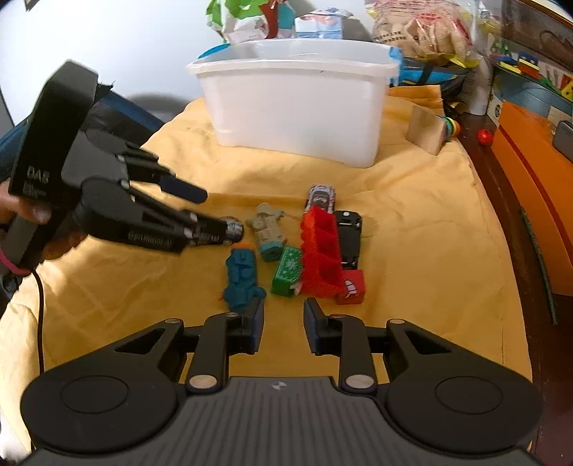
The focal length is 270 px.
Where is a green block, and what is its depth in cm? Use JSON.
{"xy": [286, 270], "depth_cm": 20.4}
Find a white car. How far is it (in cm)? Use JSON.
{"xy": [320, 197], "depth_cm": 26.3}
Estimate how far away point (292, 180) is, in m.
0.309
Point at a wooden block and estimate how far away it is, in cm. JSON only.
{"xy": [425, 130], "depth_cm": 32.5}
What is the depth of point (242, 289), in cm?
20.1
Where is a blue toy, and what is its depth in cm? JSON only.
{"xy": [241, 274], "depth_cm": 20.9}
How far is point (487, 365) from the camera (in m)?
0.051
